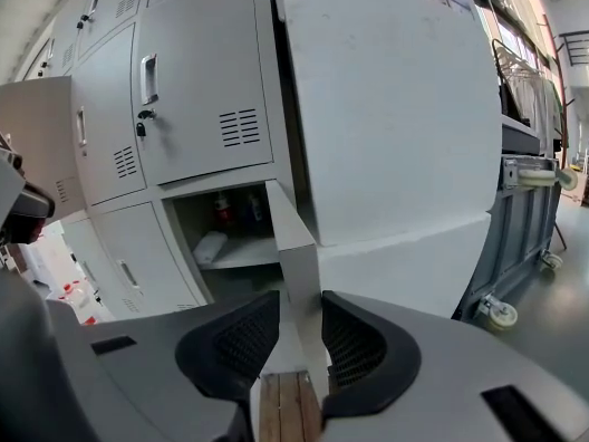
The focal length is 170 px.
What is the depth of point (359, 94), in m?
0.234
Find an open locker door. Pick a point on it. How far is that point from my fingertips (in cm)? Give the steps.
Where the fingertips would meet: pixel (295, 285), depth ≈ 10.7 cm
Open locker door: pixel (286, 243), depth ≈ 10.1 cm
Forward = object depth − fingertip depth = 10.1 − 10.7 = -0.6 cm
Right of the fingertips ≈ -0.5 cm
Down from the fingertips ≈ -3.0 cm
Total distance = √(forward² + right² + down²) = √((-0.6)² + (-0.5)² + (-3.0)²) = 3.1 cm
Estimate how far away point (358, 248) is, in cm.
31.1
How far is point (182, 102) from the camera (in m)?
0.243
